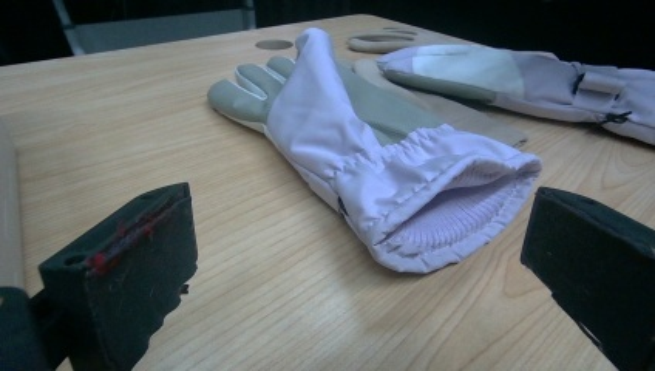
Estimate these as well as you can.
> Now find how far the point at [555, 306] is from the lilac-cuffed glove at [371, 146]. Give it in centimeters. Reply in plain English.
Straight-line distance, the lilac-cuffed glove at [371, 146] to the point at [555, 306]: 11.3 centimeters.
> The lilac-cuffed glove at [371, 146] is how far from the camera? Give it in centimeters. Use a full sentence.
The depth of the lilac-cuffed glove at [371, 146] is 18.3 centimeters.
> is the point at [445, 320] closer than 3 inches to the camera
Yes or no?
no
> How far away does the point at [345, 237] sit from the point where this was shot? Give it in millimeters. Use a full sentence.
In this image, the depth of the point at [345, 237] is roughly 176 millimeters.
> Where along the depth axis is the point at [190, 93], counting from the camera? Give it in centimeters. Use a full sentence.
From the viewpoint of this photo, the point at [190, 93] is 31.4 centimeters away.
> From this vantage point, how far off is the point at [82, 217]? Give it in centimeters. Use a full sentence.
Along the camera's viewing axis, the point at [82, 217] is 18.0 centimeters out.
